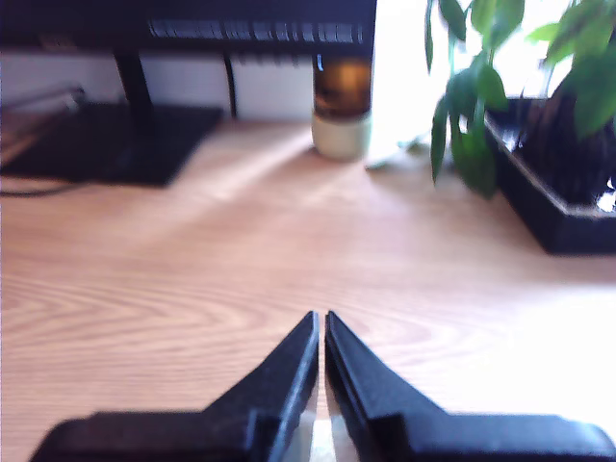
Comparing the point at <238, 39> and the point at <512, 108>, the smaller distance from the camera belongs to the point at <238, 39>.
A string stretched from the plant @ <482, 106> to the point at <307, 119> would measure 8.5in.
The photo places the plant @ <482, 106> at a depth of 14.6in.
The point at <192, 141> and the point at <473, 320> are 13.1in apart.
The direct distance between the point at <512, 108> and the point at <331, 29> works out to 9.6in.
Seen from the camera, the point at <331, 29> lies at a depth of 13.8in.
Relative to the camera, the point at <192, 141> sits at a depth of 18.2in.
